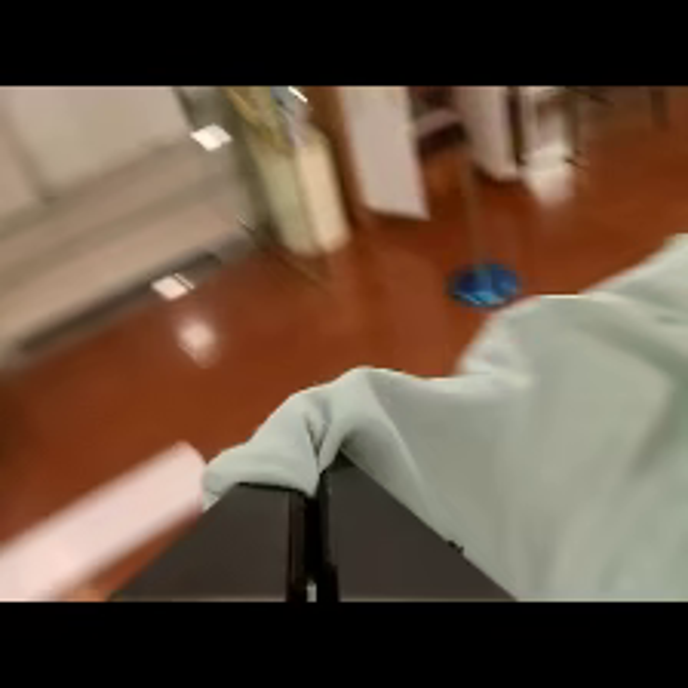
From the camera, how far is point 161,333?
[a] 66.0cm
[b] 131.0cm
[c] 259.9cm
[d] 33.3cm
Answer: b
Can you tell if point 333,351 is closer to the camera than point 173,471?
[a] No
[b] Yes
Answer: a
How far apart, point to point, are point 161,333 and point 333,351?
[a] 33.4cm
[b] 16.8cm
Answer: a
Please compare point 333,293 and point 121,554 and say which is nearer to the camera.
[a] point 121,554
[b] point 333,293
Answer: a
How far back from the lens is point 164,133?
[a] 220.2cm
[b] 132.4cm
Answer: b
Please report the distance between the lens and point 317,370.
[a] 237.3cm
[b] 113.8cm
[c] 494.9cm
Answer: b
